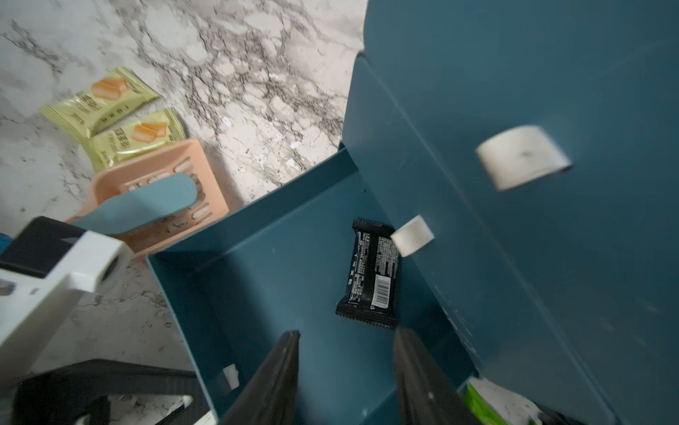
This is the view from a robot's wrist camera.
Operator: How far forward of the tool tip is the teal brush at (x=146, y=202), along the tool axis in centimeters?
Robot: Around 12.6 cm to go.
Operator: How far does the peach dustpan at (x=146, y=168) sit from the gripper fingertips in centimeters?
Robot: The gap is 25.0 cm.
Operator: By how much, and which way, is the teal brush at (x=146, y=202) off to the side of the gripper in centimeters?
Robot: Approximately 17.4 cm left.
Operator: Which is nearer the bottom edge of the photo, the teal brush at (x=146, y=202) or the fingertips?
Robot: The fingertips are closer to the bottom edge than the teal brush at (x=146, y=202).
